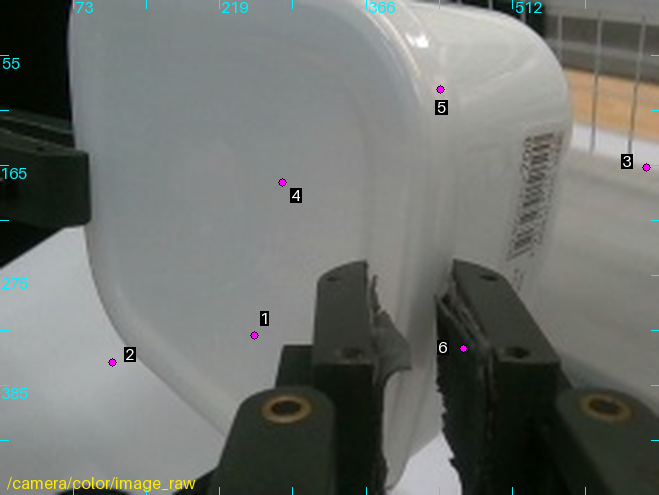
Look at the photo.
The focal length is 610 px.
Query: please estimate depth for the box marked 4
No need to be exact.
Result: about 14 cm
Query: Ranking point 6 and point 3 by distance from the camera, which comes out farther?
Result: point 3
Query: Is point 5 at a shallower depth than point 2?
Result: yes
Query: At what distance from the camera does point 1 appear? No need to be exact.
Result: about 17 cm
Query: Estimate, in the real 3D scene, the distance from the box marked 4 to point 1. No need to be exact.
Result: about 5 cm
